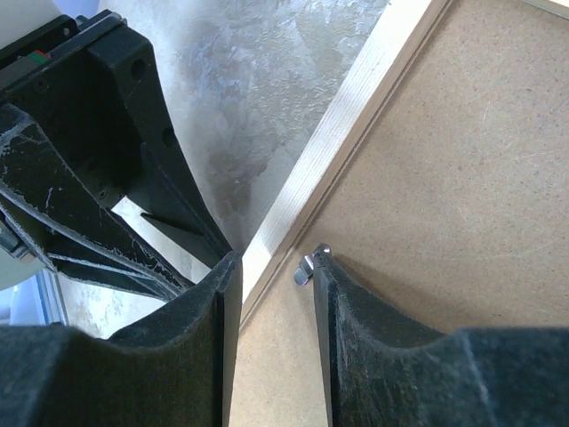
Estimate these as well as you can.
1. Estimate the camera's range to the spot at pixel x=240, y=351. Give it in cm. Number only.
19.3
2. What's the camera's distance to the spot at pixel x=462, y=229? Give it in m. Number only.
0.124
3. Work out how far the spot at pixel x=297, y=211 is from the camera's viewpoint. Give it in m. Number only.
0.153
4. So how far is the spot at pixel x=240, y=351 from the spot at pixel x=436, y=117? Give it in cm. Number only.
14.0
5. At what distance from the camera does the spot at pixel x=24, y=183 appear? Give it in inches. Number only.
4.7
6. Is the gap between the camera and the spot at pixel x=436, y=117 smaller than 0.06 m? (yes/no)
No
